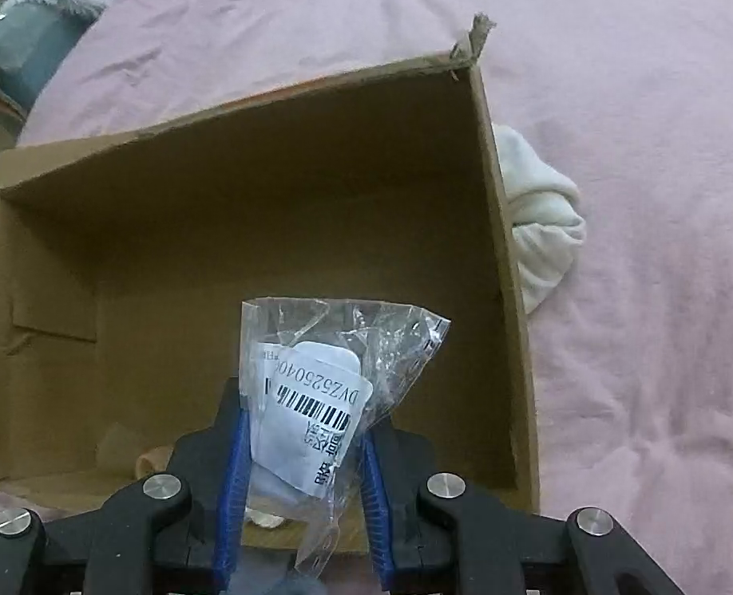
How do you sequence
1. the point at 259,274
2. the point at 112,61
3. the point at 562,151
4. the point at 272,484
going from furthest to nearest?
the point at 112,61 > the point at 562,151 > the point at 259,274 > the point at 272,484

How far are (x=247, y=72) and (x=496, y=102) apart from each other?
0.958ft

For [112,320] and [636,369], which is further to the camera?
[112,320]

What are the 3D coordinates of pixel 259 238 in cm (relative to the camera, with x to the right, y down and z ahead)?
(-6.8, -3.8, 30.6)

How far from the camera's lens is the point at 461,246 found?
0.275 m

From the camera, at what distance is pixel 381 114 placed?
21.4cm

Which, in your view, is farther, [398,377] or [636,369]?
[636,369]

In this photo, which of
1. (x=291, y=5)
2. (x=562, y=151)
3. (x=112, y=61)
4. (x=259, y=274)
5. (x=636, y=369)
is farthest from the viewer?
(x=291, y=5)

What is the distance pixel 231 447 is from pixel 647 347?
9.96 inches

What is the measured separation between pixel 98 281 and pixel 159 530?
315 millimetres

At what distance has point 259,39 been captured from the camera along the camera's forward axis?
0.545 meters

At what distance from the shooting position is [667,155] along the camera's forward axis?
305mm

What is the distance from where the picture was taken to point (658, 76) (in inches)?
13.71

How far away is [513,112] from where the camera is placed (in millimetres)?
368

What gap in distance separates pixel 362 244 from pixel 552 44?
0.300m

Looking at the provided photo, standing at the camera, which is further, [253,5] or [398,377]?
[253,5]

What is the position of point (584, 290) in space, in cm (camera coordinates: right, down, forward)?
(13.4, -0.3, 28.1)

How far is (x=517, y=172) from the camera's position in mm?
286

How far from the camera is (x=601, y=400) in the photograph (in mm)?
252

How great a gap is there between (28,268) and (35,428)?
10.6 cm

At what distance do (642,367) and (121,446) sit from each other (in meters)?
0.329

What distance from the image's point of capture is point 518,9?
1.481ft

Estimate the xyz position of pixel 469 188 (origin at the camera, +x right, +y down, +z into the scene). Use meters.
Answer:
(0.061, -0.062, 0.277)
